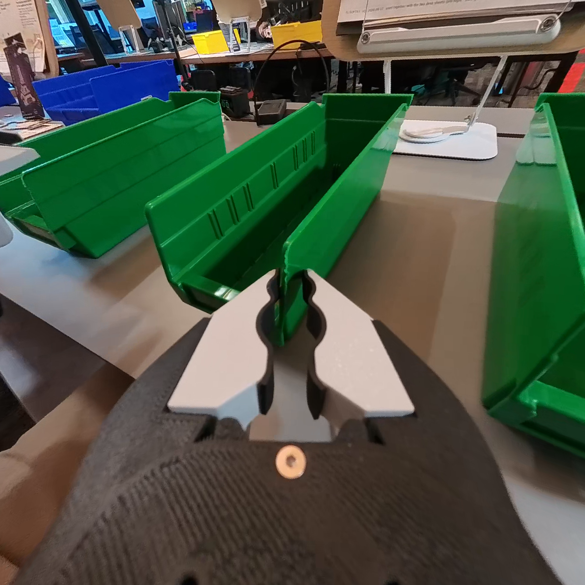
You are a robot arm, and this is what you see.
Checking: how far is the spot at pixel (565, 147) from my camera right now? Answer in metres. 0.242 m.
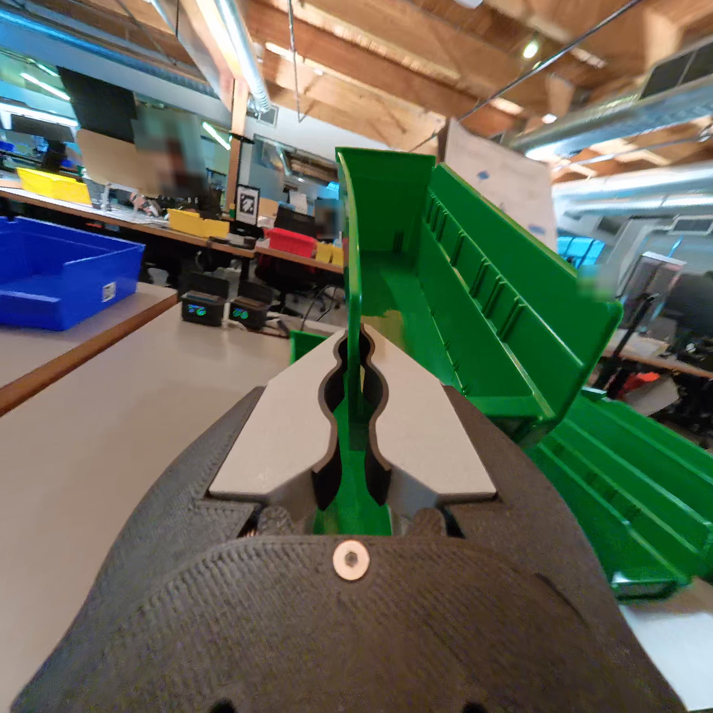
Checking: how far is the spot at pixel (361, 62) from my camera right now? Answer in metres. 4.432 m.
